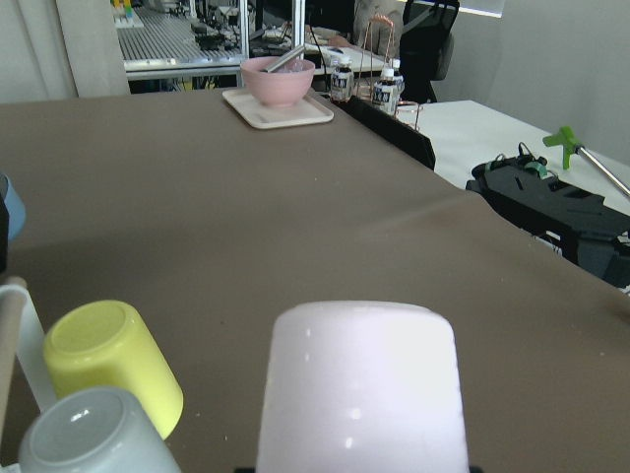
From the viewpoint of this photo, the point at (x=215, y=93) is 133 centimetres away.
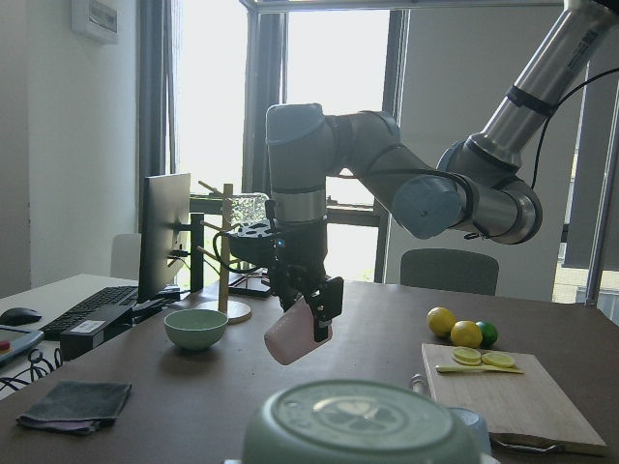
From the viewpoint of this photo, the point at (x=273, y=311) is 116 centimetres away.
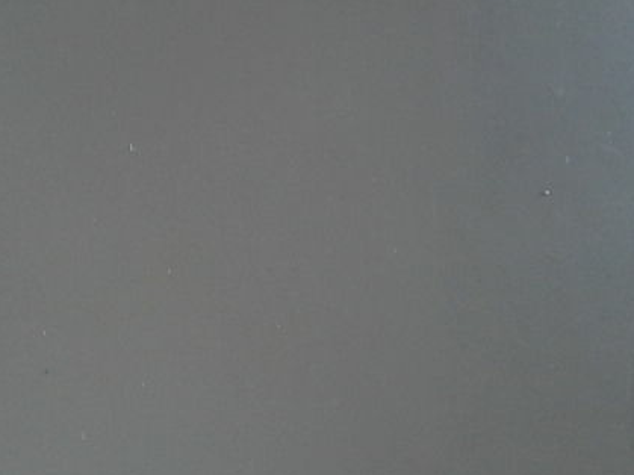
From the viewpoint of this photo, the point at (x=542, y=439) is 36 centimetres away.
